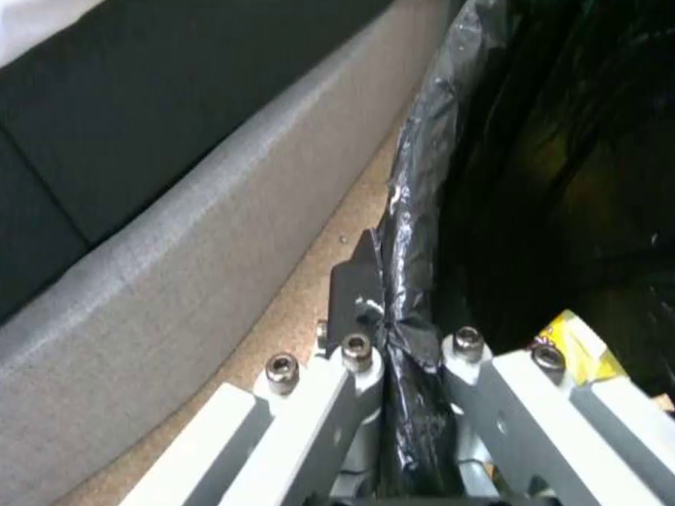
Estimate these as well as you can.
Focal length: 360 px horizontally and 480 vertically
* **depth reading for point (122, 297):** 31 cm
* **point (82, 174) depth:** 28 cm
* **measured depth of point (149, 342):** 36 cm
* **distance point (275, 36) to point (149, 342):** 26 cm
* **point (315, 30) distance to camera:** 41 cm
* **distance from camera to point (222, 350):** 45 cm
* **point (275, 36) camera distance:** 37 cm
* **point (158, 199) observed depth:** 34 cm
